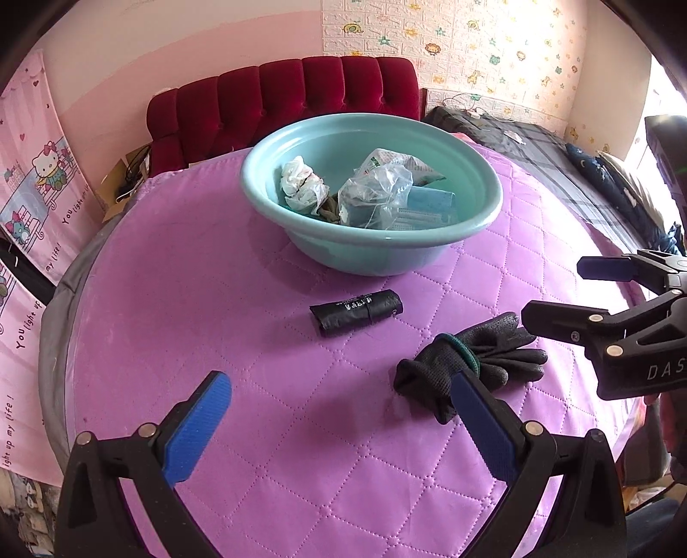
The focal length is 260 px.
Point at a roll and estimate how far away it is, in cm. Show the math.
Location: (356, 310)
Edge pixels: (316, 322), (402, 303)
Apparent size = √((402 - 316)² + (322 - 303)²) = 88 px
Actual size ≈ 7.8 cm
Distance from the camera = focal length × actual size / apparent size = 260 × 7.8 / 88 = 23.0 cm
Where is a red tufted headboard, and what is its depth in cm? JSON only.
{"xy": [300, 99], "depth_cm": 87.7}
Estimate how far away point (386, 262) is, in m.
0.222
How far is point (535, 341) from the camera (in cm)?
21.7
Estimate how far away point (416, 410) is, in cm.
19.8
